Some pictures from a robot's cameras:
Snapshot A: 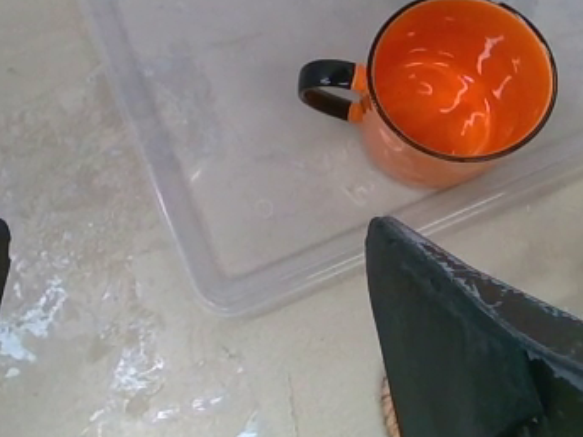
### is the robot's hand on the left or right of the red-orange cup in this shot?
left

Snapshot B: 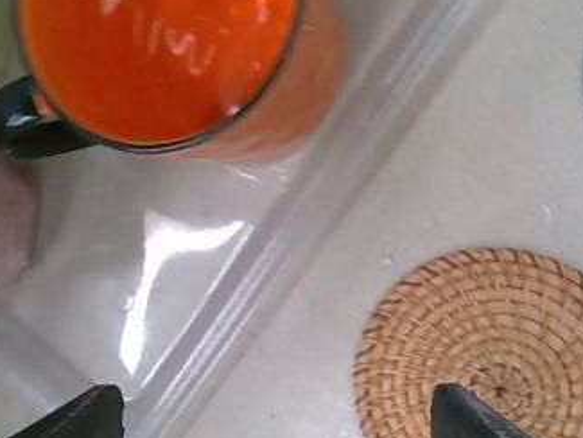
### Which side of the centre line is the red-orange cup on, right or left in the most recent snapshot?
left

